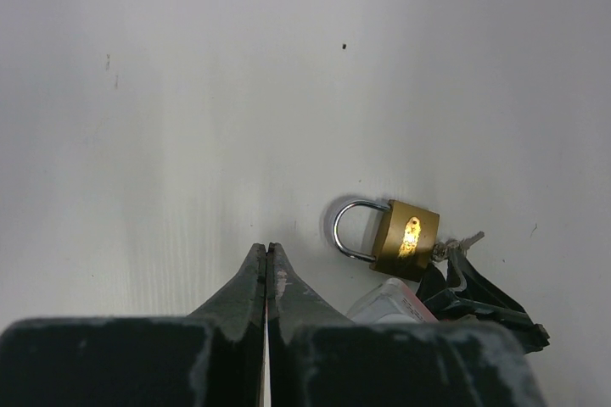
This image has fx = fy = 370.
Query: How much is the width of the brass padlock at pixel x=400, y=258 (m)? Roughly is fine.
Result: Approximately 0.06 m.
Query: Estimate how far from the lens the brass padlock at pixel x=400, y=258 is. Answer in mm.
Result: The camera is 330 mm from the brass padlock at pixel x=400, y=258.
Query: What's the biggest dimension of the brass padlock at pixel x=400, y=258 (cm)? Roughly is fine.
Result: close to 10 cm
